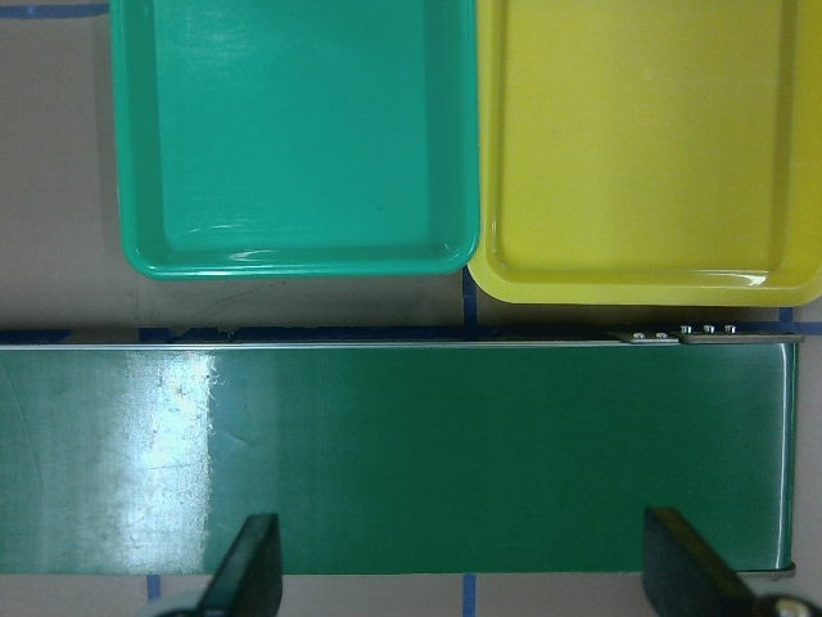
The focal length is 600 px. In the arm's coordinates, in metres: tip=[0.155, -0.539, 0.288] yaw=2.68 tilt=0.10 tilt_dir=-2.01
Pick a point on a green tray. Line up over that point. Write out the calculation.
Green tray: pixel (298, 138)
Where the gripper would land: (435, 397)
Offset right in the picture ≈ -0.093 m
Offset up in the picture ≈ 0.180 m
Picture right, in the arm's axes = (cos(yaw), sin(yaw)) = (cos(2.68), sin(2.68)) = (-0.895, 0.445)
Picture up, in the arm's axes = (-sin(yaw), cos(yaw)) = (-0.445, -0.895)
Move = offset right · picture right + offset up · picture up = -0.093 · (-0.895, 0.445) + 0.180 · (-0.445, -0.895) = (0.003, -0.202) m
New position = tip + move = (0.155, -0.539) + (0.003, -0.202) = (0.158, -0.741) m
Length of the move = √(0.003² + (-0.202)²) = 0.202 m
Lined up to begin with (within 0.02 m)? 0.202 ≥ 0.02, so no
